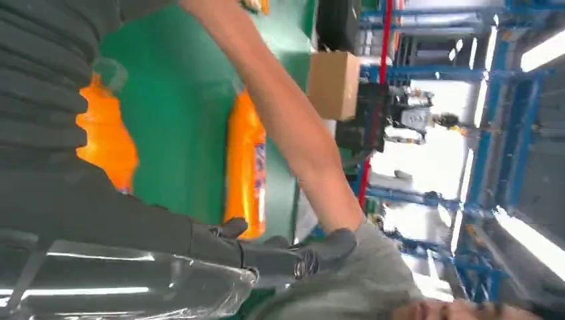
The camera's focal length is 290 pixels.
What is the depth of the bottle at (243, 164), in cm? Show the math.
Actual span: about 6.9 cm
Endpoints: (226, 164), (265, 164)
Span in pixels = 265 - 226 = 39 px
Depth = focal length * actual span / span in pixels = 290 * 6.9 / 39 = 51.3 cm
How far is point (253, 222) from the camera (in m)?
0.52
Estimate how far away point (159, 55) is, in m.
0.35
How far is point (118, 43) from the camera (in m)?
0.30
